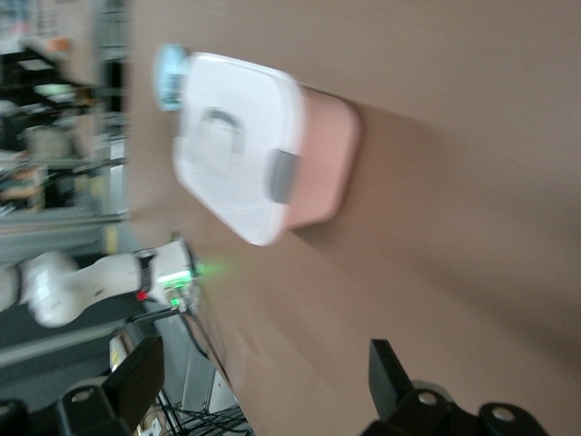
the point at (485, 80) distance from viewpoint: 38.1 centimetres
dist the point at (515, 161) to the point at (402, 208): 14.7 centimetres
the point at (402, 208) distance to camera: 47.8 centimetres
